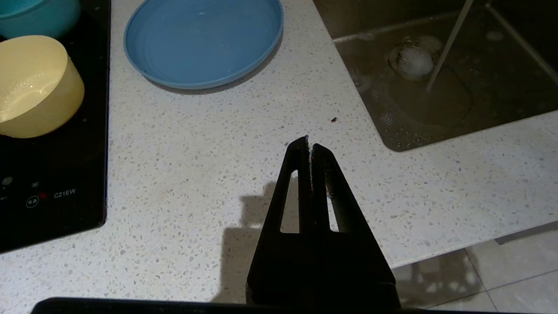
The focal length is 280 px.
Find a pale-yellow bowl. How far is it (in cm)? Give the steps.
Location: (37, 85)
Edge pixels: (42, 35), (42, 135)
Span in pixels = 135 - 35 = 100 px
Real span: about 11.2 cm
Depth = focal length * real span / span in pixels = 280 * 11.2 / 100 = 31.4 cm
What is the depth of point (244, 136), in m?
0.310
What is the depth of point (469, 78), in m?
0.592
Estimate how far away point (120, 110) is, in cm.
33.1
